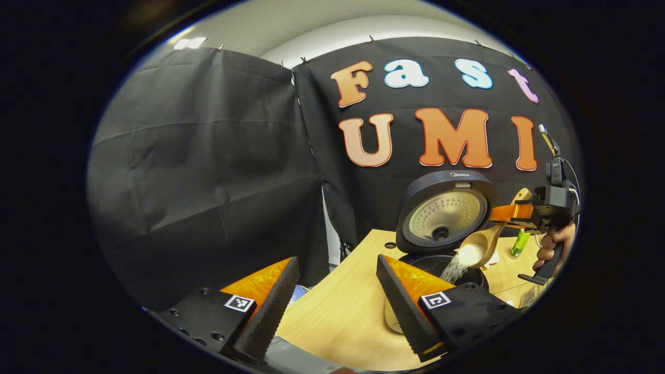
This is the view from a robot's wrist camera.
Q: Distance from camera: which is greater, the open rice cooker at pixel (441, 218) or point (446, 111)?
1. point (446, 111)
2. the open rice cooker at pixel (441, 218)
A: 1
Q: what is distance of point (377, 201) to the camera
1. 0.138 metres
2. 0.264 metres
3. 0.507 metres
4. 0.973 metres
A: 4
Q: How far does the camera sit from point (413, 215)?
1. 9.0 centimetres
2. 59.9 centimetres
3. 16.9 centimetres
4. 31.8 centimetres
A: 4
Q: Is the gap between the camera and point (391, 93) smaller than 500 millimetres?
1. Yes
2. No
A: 2
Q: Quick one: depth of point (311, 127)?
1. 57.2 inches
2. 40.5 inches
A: 2
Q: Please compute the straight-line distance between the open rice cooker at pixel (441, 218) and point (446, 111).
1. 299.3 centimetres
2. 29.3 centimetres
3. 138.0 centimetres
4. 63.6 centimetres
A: 4
